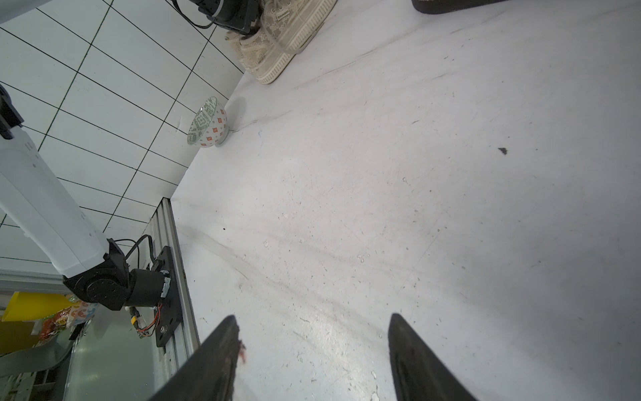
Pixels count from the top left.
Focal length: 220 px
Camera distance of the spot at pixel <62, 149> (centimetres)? 50.3 cm
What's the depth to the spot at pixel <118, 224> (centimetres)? 61.9 cm
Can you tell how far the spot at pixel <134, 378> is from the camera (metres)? 0.410 m
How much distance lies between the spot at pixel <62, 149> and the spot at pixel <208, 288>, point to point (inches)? 19.0 in
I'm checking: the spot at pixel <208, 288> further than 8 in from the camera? yes
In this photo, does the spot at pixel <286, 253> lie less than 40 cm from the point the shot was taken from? yes
